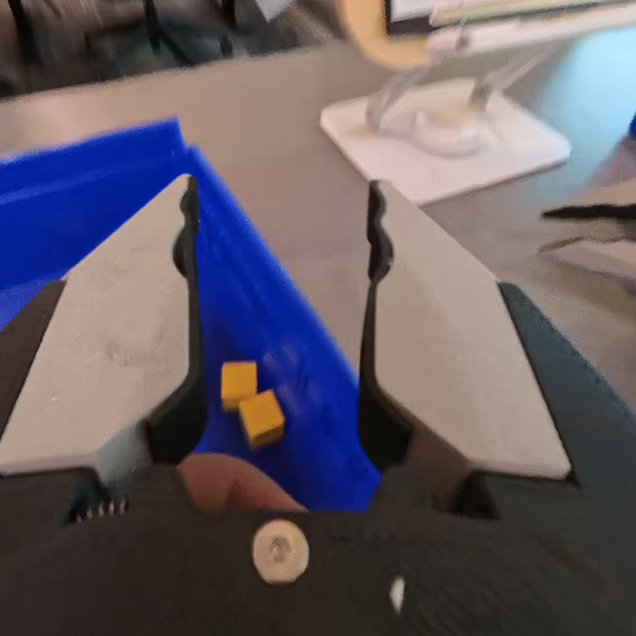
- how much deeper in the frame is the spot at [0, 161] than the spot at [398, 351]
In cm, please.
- About 17.3 cm.
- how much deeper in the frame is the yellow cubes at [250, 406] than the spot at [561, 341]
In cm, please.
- About 19.0 cm.
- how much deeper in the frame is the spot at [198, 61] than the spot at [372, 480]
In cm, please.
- About 172.3 cm.
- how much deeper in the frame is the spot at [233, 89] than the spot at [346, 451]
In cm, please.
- About 26.9 cm.
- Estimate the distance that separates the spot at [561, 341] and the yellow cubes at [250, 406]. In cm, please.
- About 21.1 cm.
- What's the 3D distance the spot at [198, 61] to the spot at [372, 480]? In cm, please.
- About 219.8 cm.
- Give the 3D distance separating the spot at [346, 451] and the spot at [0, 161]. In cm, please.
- About 25.2 cm.
